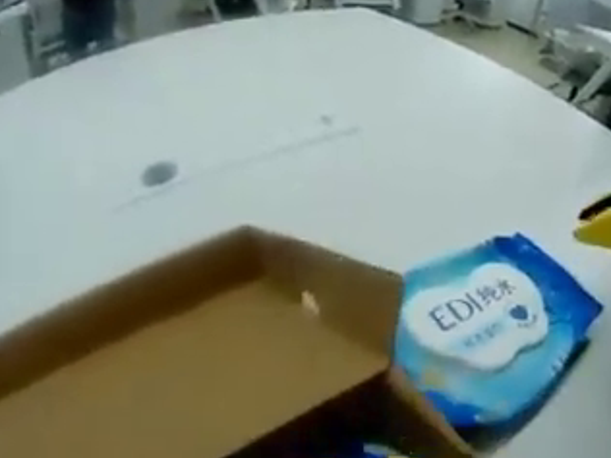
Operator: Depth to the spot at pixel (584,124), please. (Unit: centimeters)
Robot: 57.2
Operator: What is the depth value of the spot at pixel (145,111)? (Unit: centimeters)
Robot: 53.7
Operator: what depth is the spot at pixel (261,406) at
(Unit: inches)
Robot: 6.2
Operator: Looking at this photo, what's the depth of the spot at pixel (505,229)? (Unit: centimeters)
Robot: 36.3
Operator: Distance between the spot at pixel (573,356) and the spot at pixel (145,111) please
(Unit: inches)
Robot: 22.9
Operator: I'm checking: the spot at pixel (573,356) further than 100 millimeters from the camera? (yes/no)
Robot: yes
